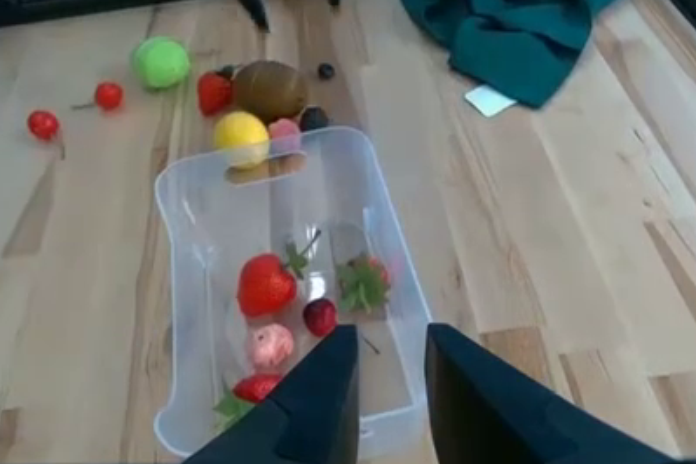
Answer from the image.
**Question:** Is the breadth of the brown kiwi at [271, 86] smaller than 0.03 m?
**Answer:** No

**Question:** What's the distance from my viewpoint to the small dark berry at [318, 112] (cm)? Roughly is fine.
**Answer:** Somewhere near 49 cm.

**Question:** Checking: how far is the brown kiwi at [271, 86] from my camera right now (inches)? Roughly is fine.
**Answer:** The depth is 19 in.

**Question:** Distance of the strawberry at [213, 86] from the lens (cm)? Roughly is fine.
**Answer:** Approximately 51 cm.

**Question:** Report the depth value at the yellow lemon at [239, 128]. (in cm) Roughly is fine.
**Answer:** 45 cm, roughly.

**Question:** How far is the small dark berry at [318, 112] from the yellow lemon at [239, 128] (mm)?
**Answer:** I'd say 75 mm.

